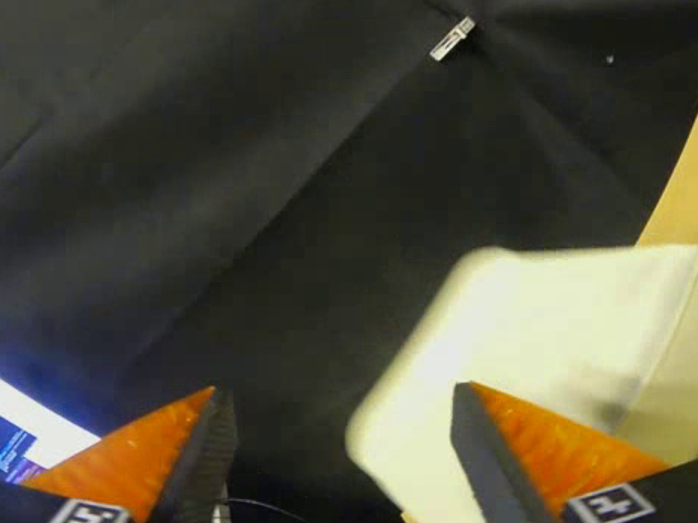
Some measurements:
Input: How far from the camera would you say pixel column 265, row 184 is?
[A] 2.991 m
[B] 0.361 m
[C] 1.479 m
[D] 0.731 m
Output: D
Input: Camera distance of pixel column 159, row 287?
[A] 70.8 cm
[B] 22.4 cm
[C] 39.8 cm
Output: A
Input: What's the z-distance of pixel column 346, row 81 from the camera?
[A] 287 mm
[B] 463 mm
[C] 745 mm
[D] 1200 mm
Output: C
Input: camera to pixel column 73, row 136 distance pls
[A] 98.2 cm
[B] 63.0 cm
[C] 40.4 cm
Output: B
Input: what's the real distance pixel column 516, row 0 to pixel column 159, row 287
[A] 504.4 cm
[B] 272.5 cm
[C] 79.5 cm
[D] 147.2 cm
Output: C
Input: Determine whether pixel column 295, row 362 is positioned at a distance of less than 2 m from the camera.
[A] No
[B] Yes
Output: B
